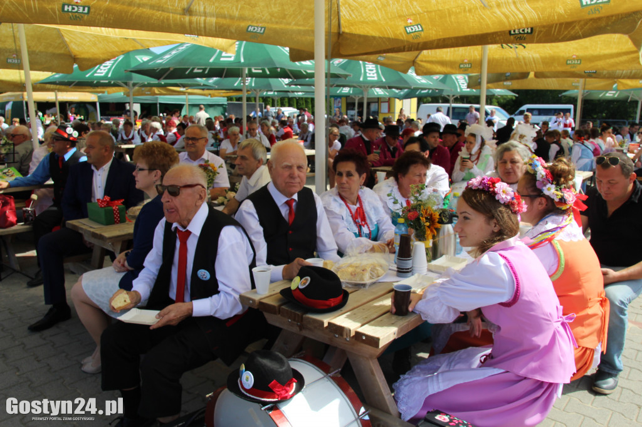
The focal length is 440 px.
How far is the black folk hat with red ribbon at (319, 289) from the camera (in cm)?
212.7
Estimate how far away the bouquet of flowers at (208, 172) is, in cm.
500.4
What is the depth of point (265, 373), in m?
1.800
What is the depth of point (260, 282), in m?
2.344
